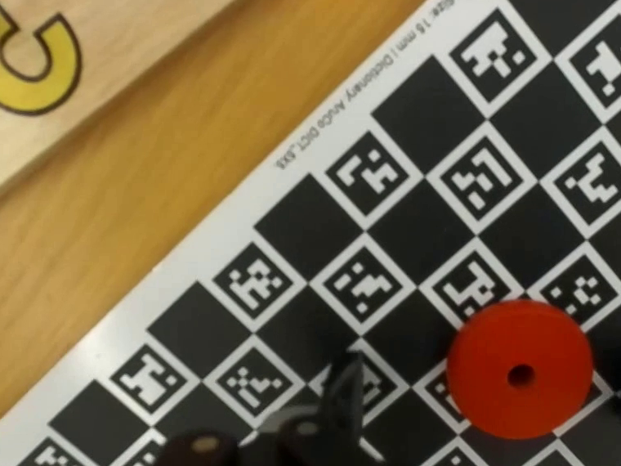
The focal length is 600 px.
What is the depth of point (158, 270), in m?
0.153
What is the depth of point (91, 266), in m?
0.157
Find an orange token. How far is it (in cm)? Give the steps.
Pixel: (521, 409)
Edges: (461, 413), (577, 324)
Apparent size = sqrt((577 - 461)^2 + (413 - 324)^2) = 146 px
Actual size ≈ 3.7 cm
Distance from the camera = focal length * actual size / apparent size = 600 * 3.7 / 146 = 15.2 cm
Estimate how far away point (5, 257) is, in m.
0.155
